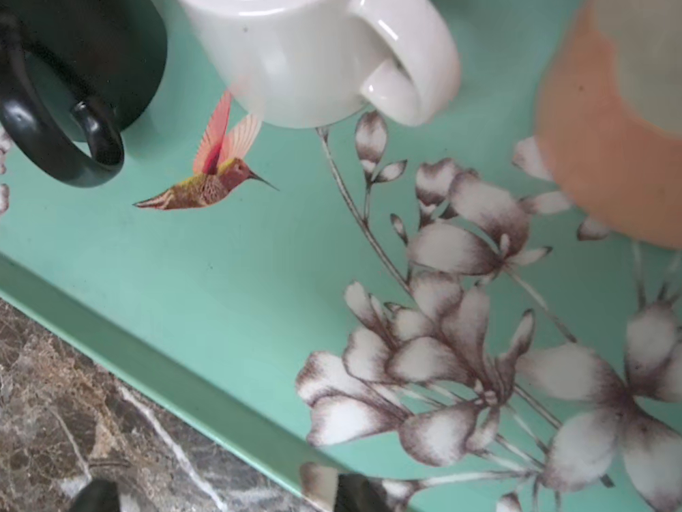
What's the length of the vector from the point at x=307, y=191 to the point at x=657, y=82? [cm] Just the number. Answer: 11.3
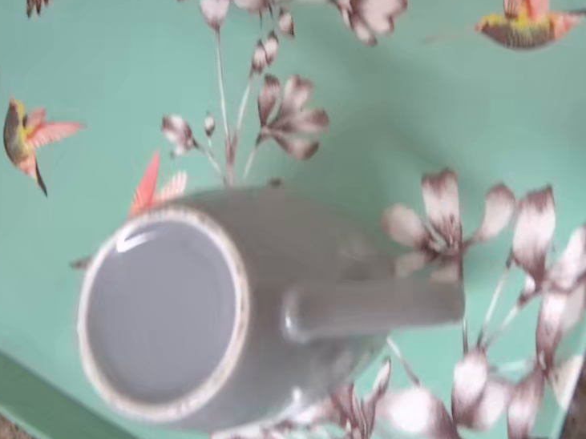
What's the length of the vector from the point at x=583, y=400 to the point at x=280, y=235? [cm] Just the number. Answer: 13.9
